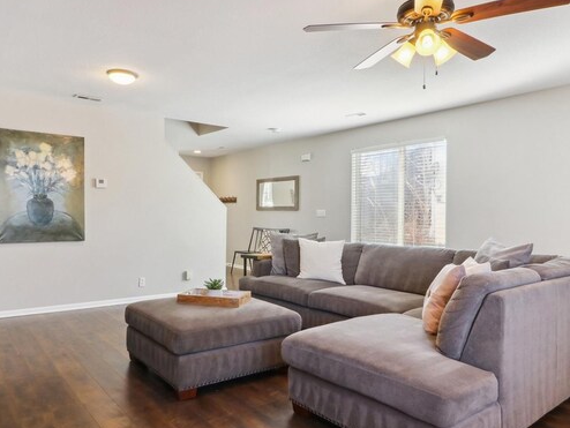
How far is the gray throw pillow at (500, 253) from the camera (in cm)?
263.1
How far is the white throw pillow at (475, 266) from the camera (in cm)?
238.9
